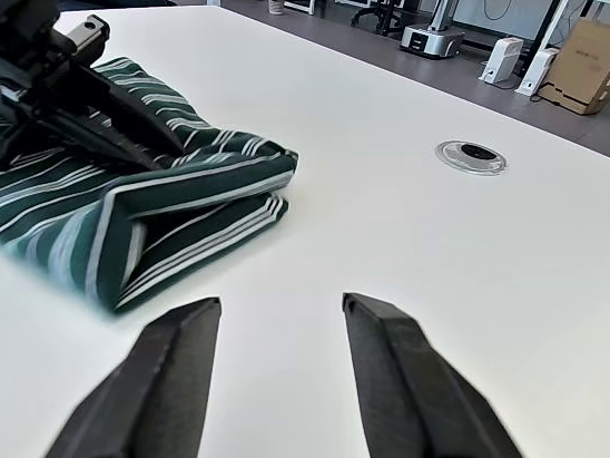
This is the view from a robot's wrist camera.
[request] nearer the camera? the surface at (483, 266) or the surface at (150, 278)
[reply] Looks like the surface at (150, 278).
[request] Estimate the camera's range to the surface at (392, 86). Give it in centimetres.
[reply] Roughly 46.3 cm from the viewpoint.
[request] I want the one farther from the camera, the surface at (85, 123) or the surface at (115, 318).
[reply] The more distant is the surface at (85, 123).
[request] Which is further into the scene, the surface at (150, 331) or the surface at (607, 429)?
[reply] The surface at (607, 429) is further.
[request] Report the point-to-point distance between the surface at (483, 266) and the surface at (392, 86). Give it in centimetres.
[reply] Around 32.0 cm, point to point.
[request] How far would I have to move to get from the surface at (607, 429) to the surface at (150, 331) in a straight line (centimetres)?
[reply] About 19.9 cm.
